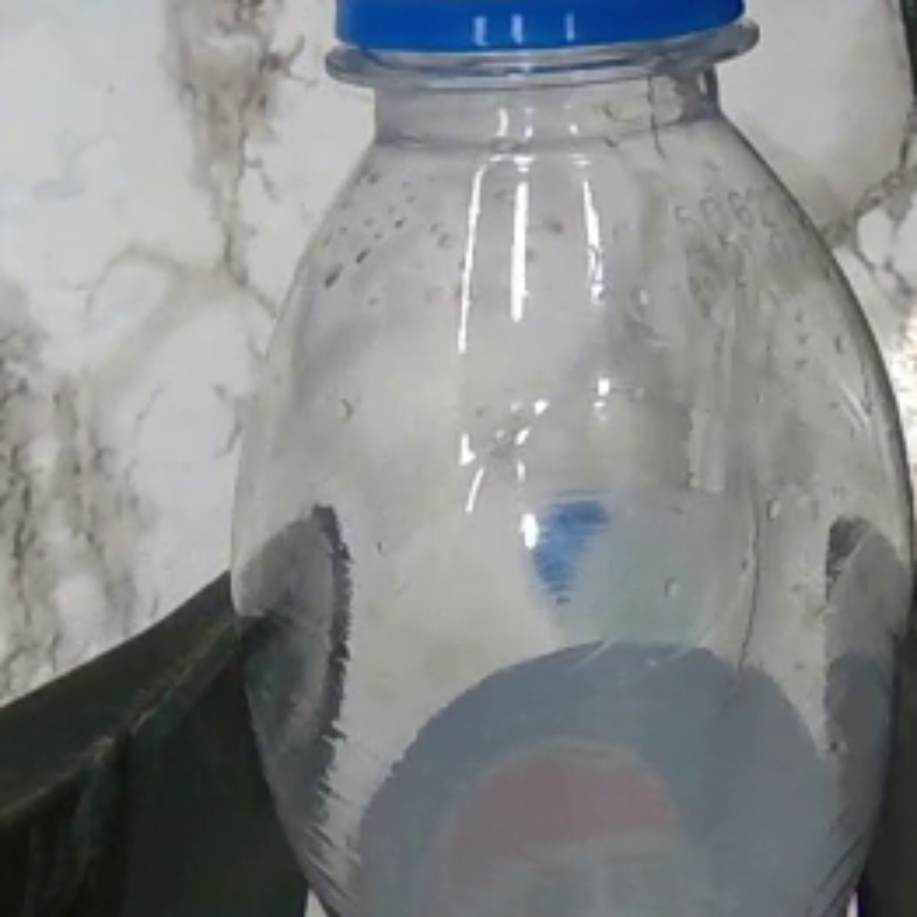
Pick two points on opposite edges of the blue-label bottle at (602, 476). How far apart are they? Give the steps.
True size ≈ 5.4 cm
Edges: (239, 476), (904, 476)
Apparent size = 904 − 239 = 665 px
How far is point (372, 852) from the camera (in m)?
0.102
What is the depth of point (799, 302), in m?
0.106
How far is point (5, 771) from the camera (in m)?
0.083
